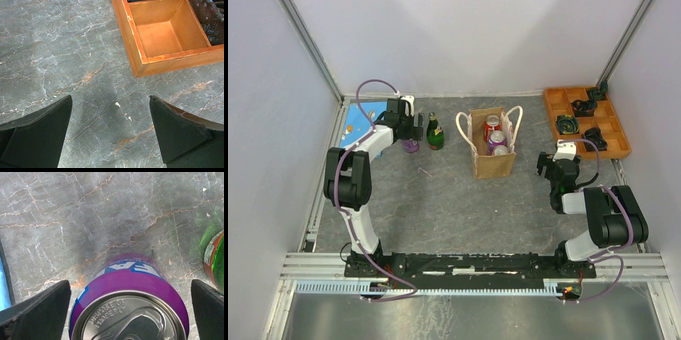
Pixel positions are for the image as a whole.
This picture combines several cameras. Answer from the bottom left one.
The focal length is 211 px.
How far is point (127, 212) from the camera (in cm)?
20.0
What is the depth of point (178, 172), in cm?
19.5
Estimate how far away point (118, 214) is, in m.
0.20
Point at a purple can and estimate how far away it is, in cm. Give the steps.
Pixel: (129, 314)
Edges: (69, 320), (188, 320)
Span in the image = 188 - 69 = 119 px
True span: about 5.8 cm
Distance from the camera = focal length * true span / span in the image = 211 * 5.8 / 119 = 10.3 cm
